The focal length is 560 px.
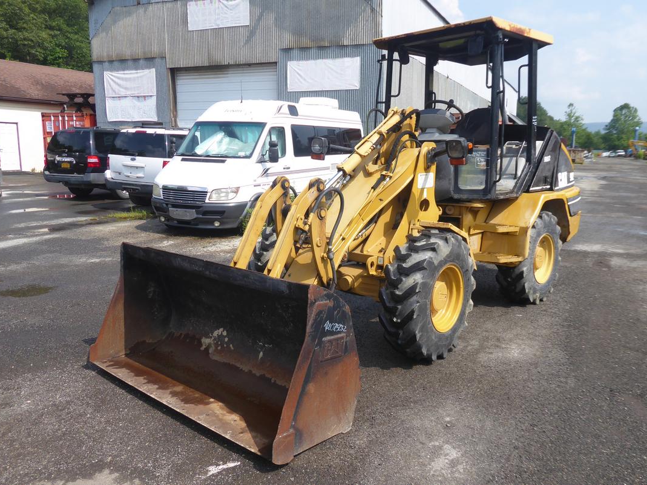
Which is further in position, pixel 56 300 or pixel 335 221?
pixel 56 300

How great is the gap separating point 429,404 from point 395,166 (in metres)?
2.09

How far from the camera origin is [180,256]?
446 centimetres

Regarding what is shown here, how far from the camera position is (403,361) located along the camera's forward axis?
4.82 meters

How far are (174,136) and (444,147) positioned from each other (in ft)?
34.5

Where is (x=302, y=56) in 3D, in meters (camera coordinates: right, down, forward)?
(-0.73, -6.61, 19.74)

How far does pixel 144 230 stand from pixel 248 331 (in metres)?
8.10

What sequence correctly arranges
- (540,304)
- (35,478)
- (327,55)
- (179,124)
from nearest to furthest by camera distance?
(35,478) < (540,304) < (327,55) < (179,124)

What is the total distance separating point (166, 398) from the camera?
3924mm

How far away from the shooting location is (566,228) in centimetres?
728

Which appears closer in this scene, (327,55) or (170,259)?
(170,259)

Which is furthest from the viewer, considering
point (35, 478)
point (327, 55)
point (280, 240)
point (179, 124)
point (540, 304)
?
point (179, 124)

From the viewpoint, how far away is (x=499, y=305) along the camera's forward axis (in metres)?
6.53

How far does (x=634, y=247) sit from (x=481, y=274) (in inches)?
163

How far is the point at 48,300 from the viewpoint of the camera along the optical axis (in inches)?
262

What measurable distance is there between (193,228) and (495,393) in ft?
28.8

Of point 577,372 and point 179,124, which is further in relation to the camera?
point 179,124

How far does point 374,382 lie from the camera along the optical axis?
4.42m

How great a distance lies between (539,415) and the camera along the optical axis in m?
3.93

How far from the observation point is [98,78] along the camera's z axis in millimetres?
24439

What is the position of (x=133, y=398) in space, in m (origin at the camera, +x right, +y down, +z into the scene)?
(-1.42, 1.17, 4.19)

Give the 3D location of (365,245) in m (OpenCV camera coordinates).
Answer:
(0.38, 0.03, 4.99)

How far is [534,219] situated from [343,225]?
245 centimetres
